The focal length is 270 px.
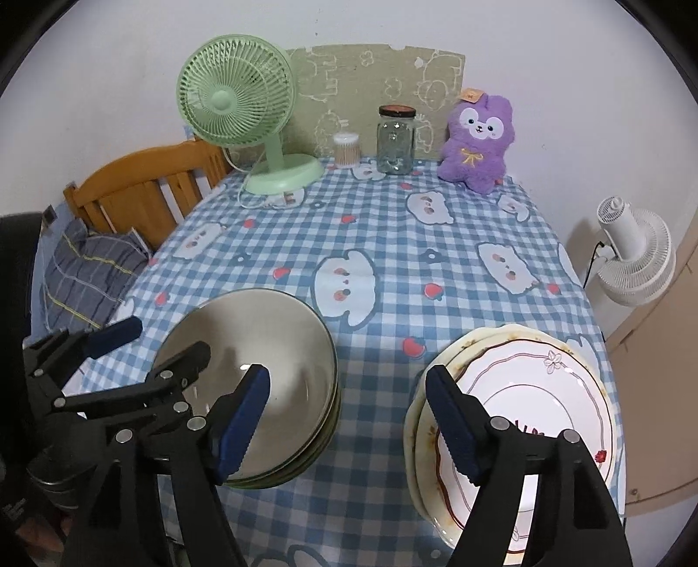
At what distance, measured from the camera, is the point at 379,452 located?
0.20 metres

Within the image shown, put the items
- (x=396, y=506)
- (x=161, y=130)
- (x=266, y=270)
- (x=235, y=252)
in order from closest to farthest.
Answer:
(x=396, y=506) → (x=266, y=270) → (x=235, y=252) → (x=161, y=130)

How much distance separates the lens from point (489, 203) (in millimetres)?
420

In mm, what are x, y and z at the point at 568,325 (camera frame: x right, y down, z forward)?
(285, 33, 258)

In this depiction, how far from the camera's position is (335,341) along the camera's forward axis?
270mm

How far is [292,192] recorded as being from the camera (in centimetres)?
47.0

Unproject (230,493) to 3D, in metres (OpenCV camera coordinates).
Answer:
(-0.102, 0.168, 0.172)

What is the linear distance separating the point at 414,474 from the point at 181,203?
2.904 ft

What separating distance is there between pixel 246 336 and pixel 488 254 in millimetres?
331

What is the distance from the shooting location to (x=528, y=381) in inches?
7.50

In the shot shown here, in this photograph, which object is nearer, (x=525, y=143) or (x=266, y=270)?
(x=266, y=270)

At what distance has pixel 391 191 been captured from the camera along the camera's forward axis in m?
0.46

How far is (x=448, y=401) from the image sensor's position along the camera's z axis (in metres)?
0.09

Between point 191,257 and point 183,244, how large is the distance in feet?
0.16

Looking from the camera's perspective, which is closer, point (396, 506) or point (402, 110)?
point (396, 506)

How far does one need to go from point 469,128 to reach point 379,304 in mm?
398

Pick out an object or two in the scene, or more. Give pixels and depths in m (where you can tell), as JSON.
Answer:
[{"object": "purple plush toy", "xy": [477, 139], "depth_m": 0.397}, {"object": "green fan", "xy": [235, 100], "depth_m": 0.294}, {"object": "glass jar", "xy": [396, 139]}]

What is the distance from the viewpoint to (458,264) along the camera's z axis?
0.33 meters
